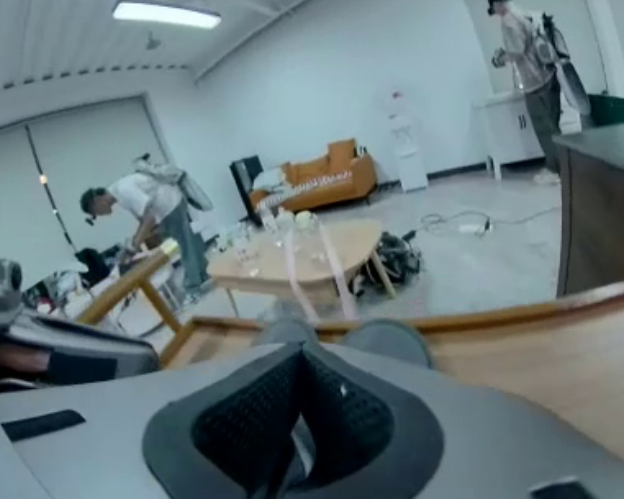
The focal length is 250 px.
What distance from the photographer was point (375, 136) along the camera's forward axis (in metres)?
2.845

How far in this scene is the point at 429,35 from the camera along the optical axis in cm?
196.6

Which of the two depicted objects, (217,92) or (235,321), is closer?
(235,321)

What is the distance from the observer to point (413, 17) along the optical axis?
191.9 centimetres

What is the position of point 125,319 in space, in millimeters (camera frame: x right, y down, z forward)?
(-1578, 635, 1796)

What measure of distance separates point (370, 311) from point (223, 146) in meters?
3.822

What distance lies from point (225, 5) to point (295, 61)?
44.43 inches

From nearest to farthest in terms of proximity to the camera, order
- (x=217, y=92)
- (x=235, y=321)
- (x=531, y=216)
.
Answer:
(x=235, y=321) → (x=531, y=216) → (x=217, y=92)

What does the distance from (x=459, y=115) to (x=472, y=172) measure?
66.7 centimetres

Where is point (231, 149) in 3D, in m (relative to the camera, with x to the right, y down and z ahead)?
(-1.357, -1.678, 3.857)

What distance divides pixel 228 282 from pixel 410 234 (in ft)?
4.215

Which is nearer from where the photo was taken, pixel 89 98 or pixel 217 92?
pixel 89 98

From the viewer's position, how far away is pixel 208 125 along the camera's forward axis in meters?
3.632

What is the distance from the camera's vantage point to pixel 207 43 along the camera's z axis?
2.708 m

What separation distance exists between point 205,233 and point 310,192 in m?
1.875

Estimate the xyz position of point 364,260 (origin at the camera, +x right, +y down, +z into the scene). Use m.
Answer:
(0.184, 0.041, 0.865)

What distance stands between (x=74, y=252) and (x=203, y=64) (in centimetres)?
331.2

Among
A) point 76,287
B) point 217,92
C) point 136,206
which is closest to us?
point 136,206

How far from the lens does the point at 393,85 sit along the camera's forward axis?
2326 millimetres

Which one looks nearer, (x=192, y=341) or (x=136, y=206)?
(x=192, y=341)

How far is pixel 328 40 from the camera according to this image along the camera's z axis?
95.02 inches

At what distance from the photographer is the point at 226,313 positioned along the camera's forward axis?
1750 mm

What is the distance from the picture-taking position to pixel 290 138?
10.910 ft
